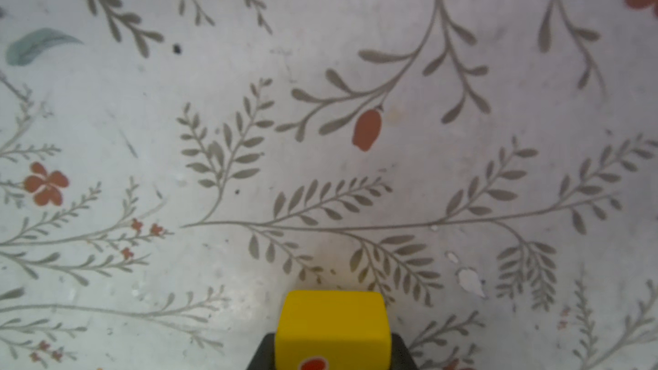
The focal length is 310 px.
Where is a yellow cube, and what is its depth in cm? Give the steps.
Pixel: (334, 334)
Edge pixels: (275, 358), (389, 364)
Size in pixels = sqrt((389 - 275)^2 + (364 - 358)^2) = 114 px
Actual size ≈ 2.9 cm
Distance = focal length * actual size / size in pixels = 310 * 2.9 / 114 = 7.9 cm
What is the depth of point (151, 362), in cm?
10.7
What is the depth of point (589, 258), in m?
0.091
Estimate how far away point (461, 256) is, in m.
0.093
